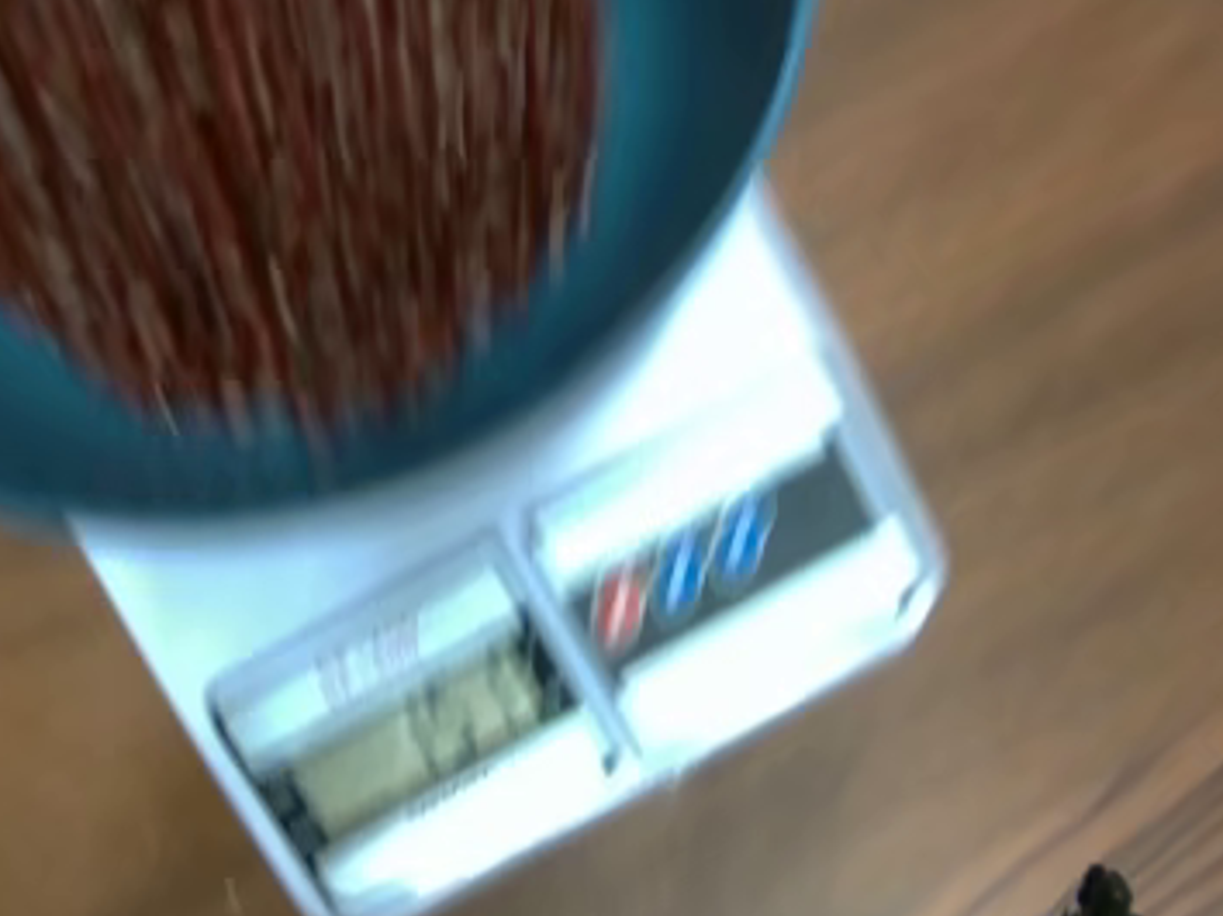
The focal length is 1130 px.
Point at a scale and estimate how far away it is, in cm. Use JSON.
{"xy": [464, 648], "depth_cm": 22.8}
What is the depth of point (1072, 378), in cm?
24.7
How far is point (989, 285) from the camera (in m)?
0.246
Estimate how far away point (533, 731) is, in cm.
23.2
